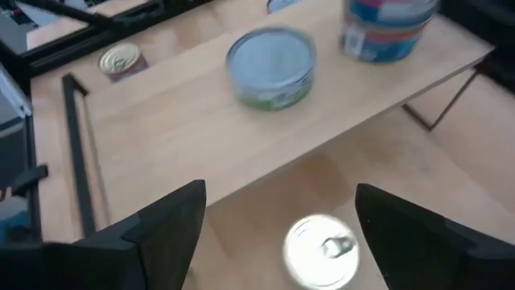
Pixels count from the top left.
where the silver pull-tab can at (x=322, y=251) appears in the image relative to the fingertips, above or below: below
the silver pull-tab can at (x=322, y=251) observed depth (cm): 29.0
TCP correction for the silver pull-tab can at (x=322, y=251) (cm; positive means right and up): (6.0, -15.6)
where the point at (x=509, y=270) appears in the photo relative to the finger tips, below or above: below
